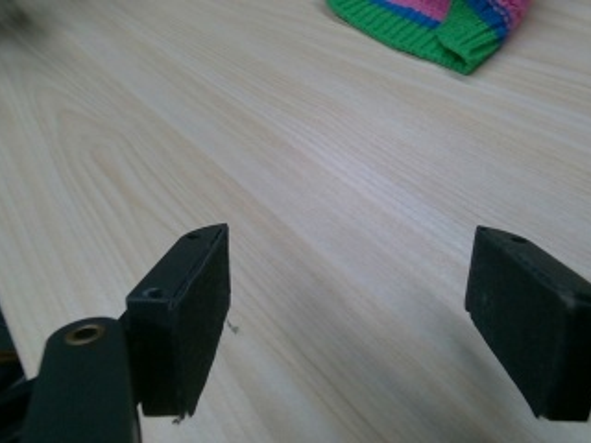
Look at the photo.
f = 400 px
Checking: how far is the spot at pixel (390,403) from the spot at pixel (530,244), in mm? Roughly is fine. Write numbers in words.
fifty-seven millimetres
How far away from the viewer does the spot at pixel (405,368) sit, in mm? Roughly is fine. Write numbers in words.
one hundred twelve millimetres
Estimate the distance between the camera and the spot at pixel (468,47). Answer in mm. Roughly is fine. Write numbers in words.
one hundred fifty-eight millimetres
